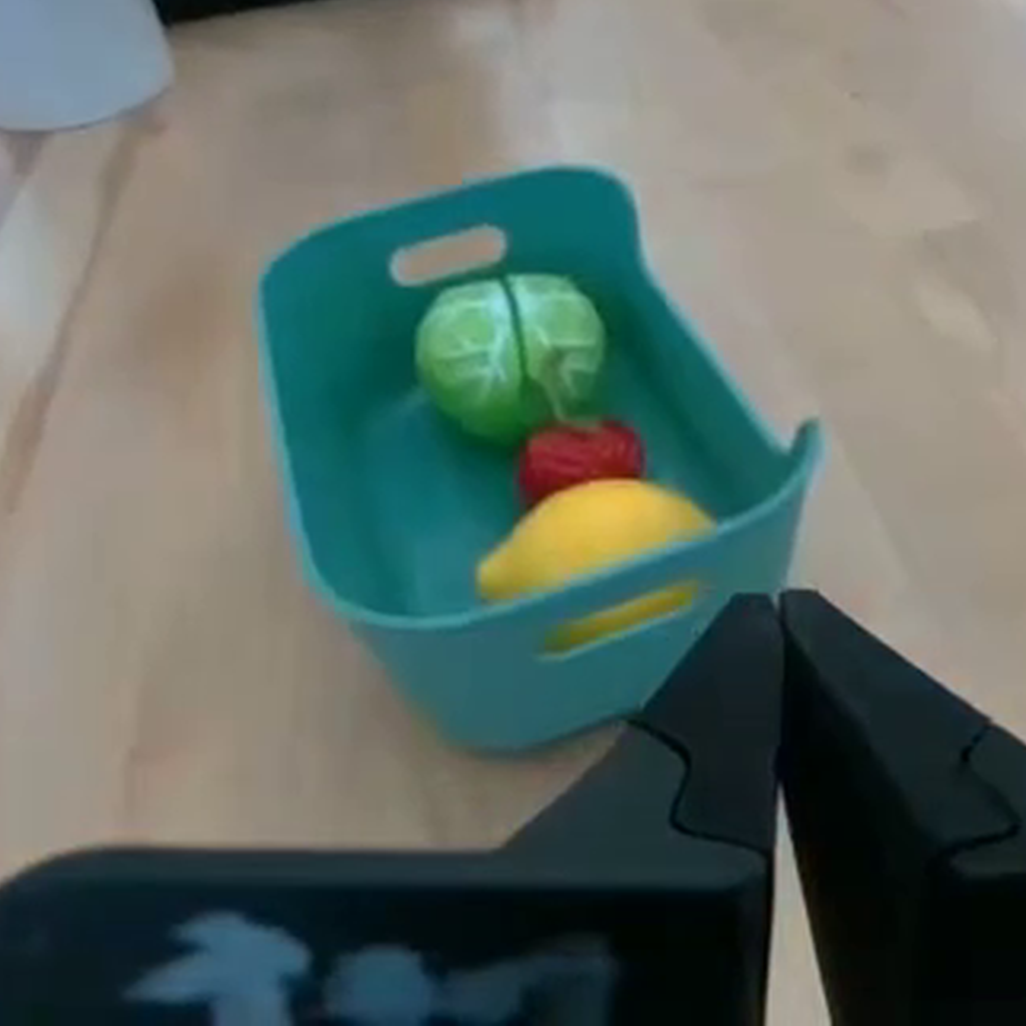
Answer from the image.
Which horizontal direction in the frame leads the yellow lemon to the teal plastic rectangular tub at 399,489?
left

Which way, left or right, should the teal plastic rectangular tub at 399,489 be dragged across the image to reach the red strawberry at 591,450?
right

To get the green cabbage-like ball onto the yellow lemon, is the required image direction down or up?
down

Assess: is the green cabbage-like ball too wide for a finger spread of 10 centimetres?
No.

